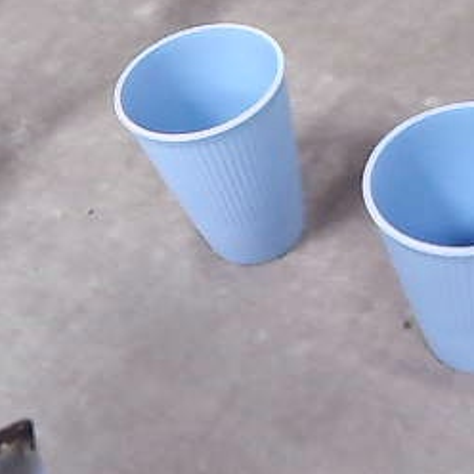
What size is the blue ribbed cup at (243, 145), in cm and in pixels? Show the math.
Real span ≈ 12.0 cm
Edges: (167, 37), (302, 229)
Span in the image = √((302 - 167)² + (229 - 37)²) = 235 px
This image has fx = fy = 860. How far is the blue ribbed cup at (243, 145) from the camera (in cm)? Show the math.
Distance = focal length × real span / span in the image = 860 × 12.0 / 235 = 43.9 cm
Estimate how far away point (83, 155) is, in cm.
55.3
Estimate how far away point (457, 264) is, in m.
0.321
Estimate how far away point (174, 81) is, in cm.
43.5
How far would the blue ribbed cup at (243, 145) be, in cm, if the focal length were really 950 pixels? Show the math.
Distance = focal length × real span / span in the image = 950 × 12.0 / 235 = 48.5 cm
